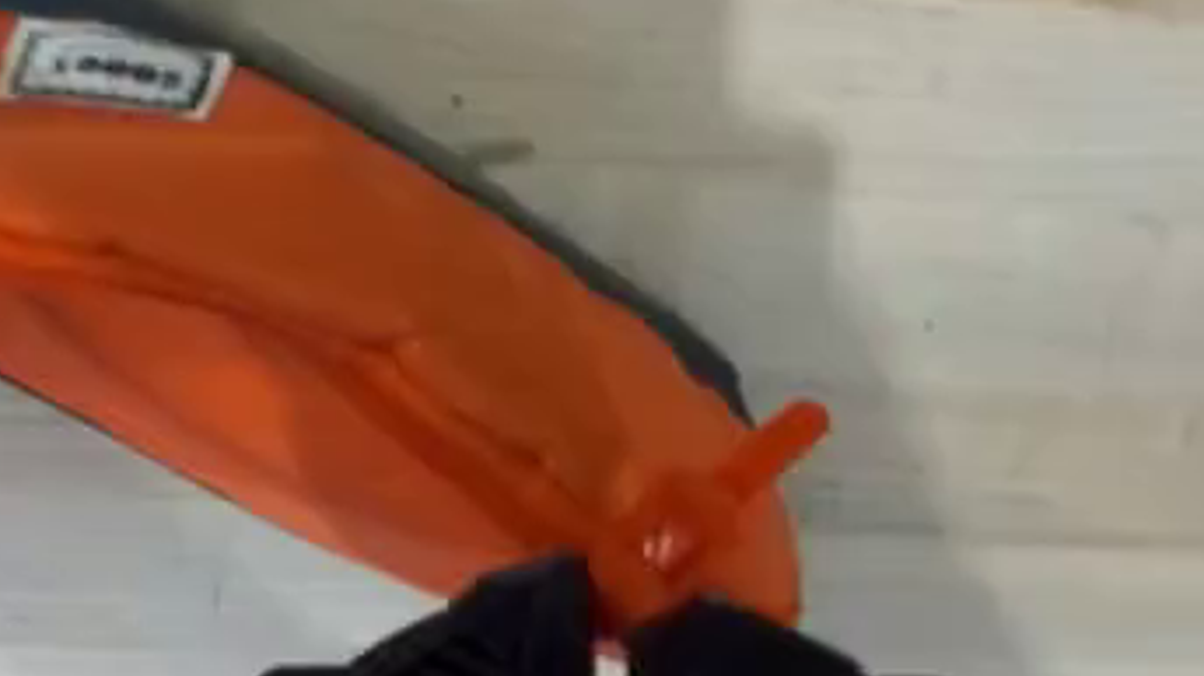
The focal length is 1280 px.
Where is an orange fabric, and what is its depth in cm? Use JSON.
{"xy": [225, 278], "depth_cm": 21.1}
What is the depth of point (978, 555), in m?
0.35
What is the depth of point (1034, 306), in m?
0.31
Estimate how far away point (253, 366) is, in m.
0.22
